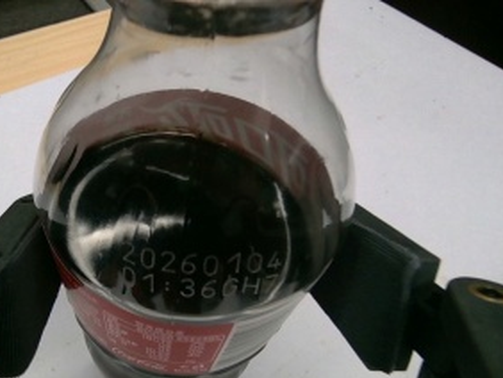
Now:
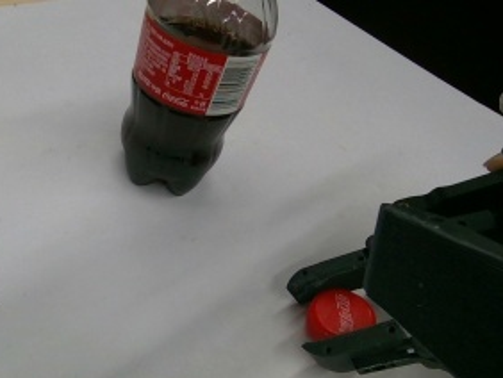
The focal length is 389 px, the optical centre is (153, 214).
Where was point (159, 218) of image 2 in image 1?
out of view
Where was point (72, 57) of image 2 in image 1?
hidden
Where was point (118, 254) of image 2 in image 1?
out of view
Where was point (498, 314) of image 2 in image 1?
on the gripper
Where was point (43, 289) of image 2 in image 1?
out of view
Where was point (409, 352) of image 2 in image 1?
out of view
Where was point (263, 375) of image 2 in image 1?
out of view
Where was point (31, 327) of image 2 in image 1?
out of view
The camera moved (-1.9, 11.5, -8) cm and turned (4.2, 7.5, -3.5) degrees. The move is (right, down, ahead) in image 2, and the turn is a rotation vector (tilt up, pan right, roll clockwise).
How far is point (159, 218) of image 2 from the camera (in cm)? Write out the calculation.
Same point in image 1: out of view, so can't triangulate
Depth by eye ≈ 23.1 cm
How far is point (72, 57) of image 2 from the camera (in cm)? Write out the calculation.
Same point in image 1: hidden, so can't triangulate
Depth by eye ≈ 31.2 cm
